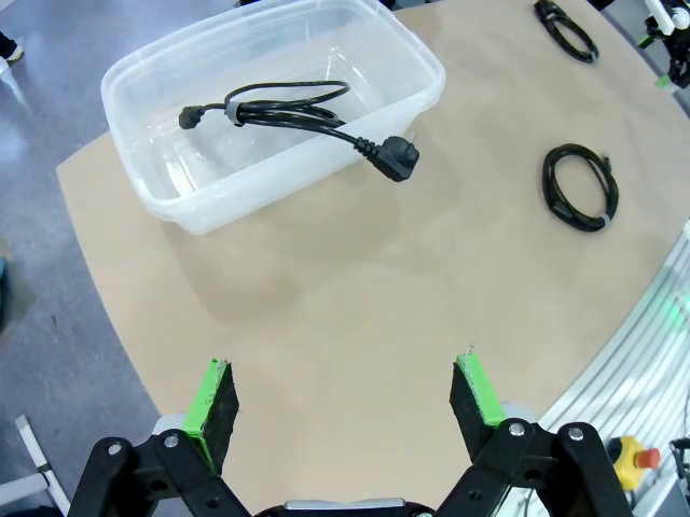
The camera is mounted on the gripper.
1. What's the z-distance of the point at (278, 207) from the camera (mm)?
428 millimetres.
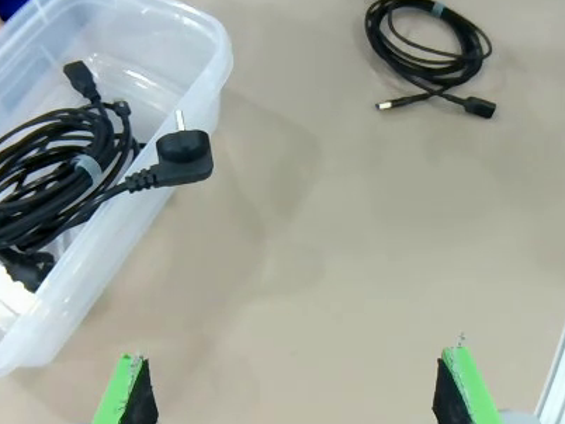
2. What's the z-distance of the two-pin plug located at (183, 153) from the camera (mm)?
325 millimetres.
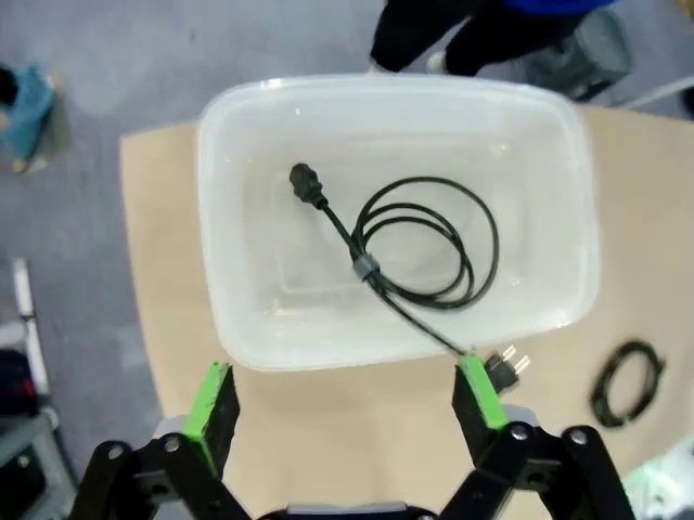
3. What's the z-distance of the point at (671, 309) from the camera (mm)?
470 millimetres.
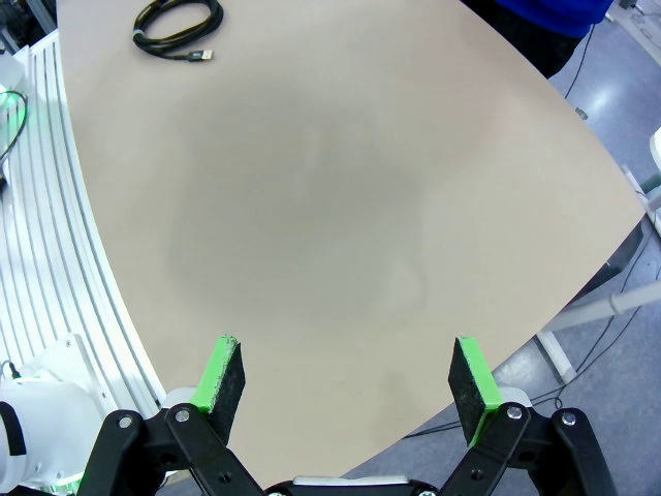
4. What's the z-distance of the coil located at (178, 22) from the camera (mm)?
447 millimetres.
